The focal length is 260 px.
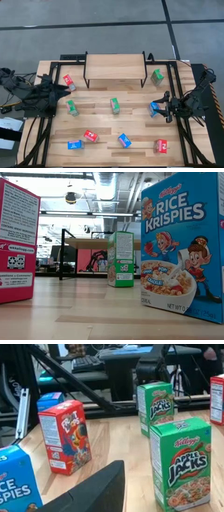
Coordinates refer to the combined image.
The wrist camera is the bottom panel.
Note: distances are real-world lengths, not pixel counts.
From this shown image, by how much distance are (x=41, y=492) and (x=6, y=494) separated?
0.14 metres

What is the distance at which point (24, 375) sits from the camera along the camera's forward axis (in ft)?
2.48

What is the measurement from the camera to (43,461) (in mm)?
540

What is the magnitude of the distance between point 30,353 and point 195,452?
589 millimetres

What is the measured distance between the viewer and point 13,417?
0.90 m

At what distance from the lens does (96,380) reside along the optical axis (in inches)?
47.37

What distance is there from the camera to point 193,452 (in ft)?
1.04

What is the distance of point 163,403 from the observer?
0.58 m

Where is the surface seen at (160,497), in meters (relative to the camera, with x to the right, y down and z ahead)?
(0.068, 0.096, 0.345)

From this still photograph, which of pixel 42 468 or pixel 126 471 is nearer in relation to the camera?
pixel 126 471

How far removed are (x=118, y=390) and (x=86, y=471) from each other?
75.8 centimetres

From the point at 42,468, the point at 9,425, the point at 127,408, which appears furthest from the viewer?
the point at 9,425

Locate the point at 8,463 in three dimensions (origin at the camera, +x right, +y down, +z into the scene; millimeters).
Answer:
(-109, 38, 295)

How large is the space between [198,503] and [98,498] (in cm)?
31.5

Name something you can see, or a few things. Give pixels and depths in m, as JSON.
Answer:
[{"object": "green box", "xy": [182, 465], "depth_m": 0.321}]

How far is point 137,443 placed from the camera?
0.57 meters

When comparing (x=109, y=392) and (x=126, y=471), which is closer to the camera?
(x=126, y=471)

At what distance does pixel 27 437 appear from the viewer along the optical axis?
0.69m
